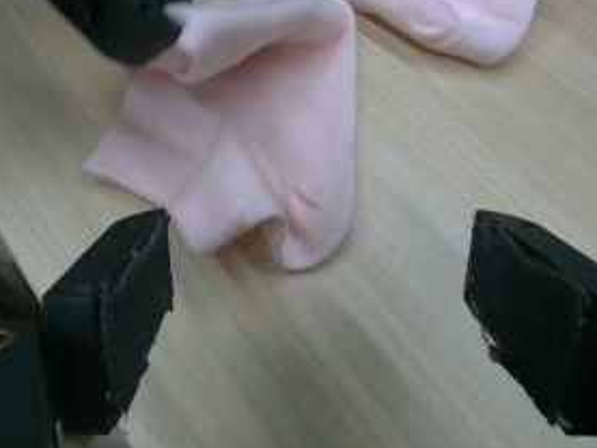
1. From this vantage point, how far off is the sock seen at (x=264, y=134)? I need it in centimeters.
16
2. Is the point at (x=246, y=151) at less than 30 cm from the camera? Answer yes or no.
yes
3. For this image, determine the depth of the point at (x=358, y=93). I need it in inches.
7
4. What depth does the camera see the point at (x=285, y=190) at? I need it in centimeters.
15
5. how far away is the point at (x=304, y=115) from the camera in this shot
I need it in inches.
6
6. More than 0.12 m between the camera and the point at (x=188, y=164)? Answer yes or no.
yes
